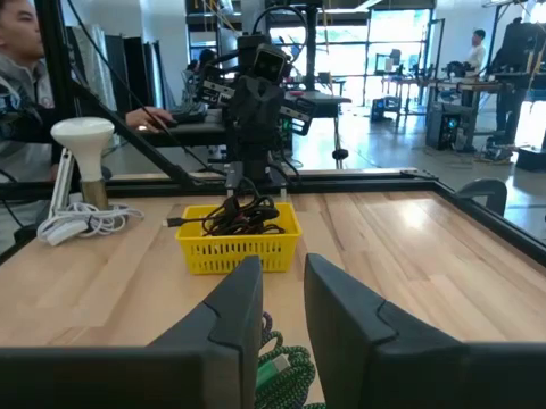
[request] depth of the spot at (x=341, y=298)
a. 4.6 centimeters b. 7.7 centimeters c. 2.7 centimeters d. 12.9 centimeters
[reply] b. 7.7 centimeters
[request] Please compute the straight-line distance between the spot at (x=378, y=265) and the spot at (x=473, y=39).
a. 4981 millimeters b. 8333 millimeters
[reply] a. 4981 millimeters
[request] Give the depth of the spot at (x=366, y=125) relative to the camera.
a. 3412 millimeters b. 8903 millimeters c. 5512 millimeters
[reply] c. 5512 millimeters
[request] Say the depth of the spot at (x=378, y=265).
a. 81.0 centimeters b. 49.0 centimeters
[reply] b. 49.0 centimeters
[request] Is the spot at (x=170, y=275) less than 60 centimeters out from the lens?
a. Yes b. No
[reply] a. Yes
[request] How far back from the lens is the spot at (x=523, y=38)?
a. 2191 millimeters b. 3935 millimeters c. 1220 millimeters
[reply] b. 3935 millimeters
